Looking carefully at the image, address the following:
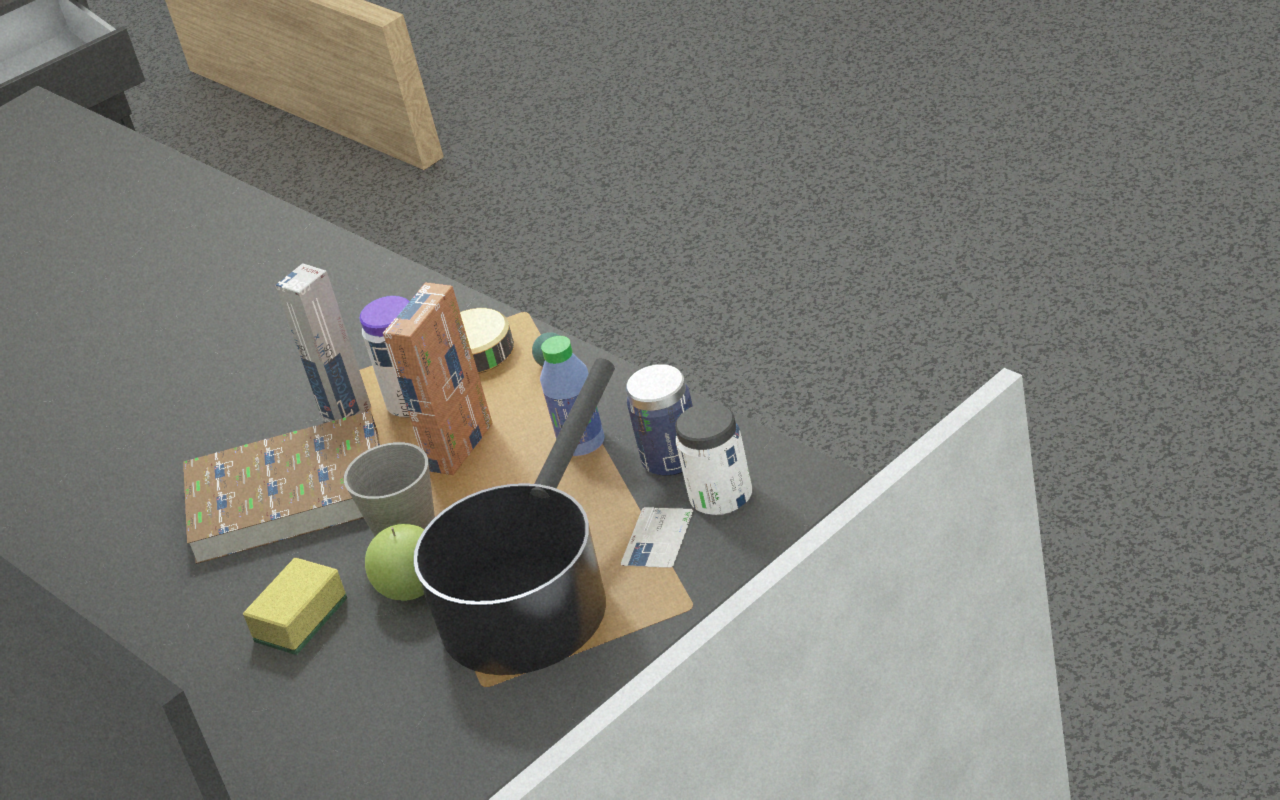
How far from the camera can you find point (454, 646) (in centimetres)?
219.0

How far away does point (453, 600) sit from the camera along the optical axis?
7.004 ft

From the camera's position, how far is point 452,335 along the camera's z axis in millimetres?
2400

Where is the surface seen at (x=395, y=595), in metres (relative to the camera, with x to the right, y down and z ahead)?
(-0.240, 0.192, 2.266)

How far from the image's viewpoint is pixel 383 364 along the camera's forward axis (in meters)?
2.49

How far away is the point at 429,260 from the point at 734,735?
2.14 metres

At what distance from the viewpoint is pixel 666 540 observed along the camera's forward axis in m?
2.29

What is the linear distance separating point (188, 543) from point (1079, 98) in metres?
2.11

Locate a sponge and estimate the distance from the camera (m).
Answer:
[295,606], 2.258 m

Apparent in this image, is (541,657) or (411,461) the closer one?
(541,657)

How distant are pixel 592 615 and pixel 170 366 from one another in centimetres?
76.0

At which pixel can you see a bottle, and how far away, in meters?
(566, 390), 2.373 meters

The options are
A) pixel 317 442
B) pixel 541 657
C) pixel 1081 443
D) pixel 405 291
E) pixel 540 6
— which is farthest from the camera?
pixel 540 6

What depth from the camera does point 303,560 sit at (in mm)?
2312

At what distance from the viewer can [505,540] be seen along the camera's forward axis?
7.516 ft

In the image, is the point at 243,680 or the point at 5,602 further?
the point at 243,680

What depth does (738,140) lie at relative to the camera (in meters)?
4.08

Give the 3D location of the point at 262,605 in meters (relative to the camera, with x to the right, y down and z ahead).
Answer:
(-0.371, 0.202, 2.269)

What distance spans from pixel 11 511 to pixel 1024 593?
3.654ft
